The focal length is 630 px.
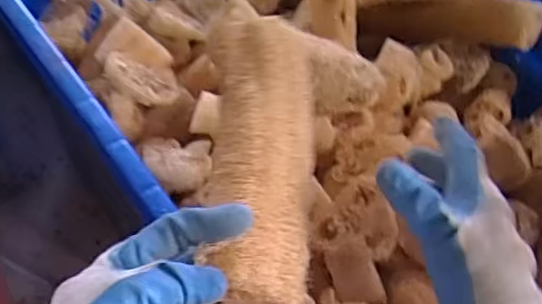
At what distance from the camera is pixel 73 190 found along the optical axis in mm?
1054

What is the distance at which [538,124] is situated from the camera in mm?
703

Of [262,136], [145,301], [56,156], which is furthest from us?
[56,156]

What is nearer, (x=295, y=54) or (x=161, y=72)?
(x=295, y=54)

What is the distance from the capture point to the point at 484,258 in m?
0.379

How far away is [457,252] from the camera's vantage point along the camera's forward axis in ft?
1.254

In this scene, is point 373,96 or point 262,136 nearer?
point 262,136

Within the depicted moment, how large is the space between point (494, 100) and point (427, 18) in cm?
14.8

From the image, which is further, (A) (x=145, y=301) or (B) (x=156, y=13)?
(B) (x=156, y=13)

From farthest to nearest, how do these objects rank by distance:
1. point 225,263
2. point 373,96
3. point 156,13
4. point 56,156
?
point 56,156 > point 156,13 > point 373,96 > point 225,263

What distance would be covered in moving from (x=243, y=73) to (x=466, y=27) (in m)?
0.493

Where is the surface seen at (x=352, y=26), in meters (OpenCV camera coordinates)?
(0.105, -0.162, 0.832)

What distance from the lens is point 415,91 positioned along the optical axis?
29.30 inches

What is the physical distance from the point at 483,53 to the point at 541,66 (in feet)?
0.345

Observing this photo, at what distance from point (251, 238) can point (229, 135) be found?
77 mm

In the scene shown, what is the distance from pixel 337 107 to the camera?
0.697 m

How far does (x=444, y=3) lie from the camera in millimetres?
852

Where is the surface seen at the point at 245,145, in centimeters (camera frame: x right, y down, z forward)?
(-1.7, -0.4, 41.6)

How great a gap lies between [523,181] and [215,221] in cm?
48.4

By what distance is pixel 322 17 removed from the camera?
82.4cm

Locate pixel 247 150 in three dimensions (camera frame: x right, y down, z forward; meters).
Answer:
(-0.015, -0.001, 0.414)

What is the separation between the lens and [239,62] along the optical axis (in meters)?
0.445

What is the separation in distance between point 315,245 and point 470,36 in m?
0.392
